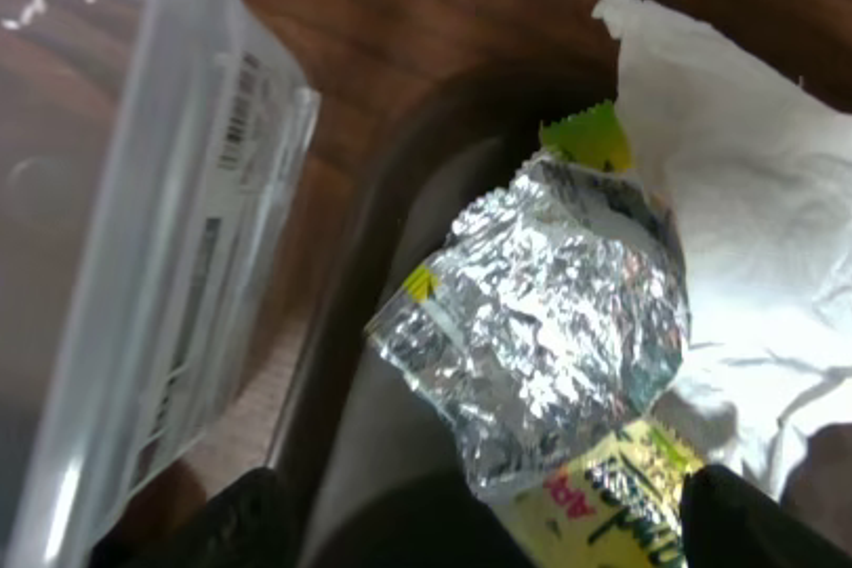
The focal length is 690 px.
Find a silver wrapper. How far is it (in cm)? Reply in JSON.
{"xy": [529, 331], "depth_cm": 17.0}
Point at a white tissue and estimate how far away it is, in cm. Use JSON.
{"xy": [834, 343], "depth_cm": 17.0}
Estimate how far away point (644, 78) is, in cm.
15.1
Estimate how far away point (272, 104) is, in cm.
14.1
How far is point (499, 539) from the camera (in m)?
0.191
